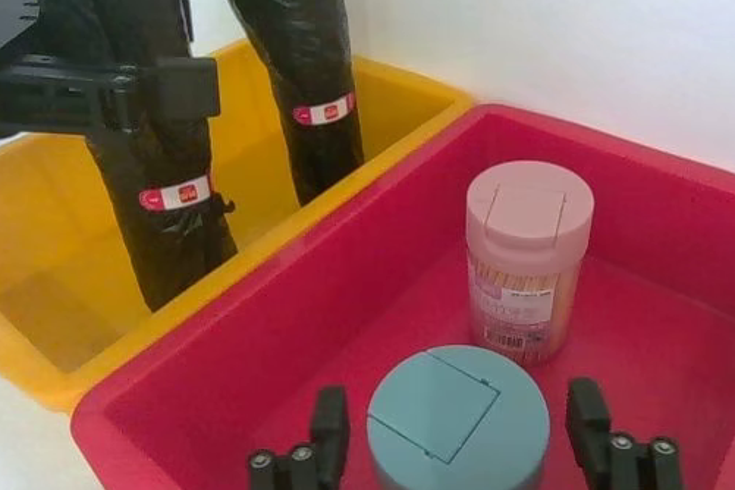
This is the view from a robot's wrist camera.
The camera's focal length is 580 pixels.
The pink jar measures 45 millimeters across.
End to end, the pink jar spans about 89 millimeters.
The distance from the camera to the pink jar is 221 millimeters.
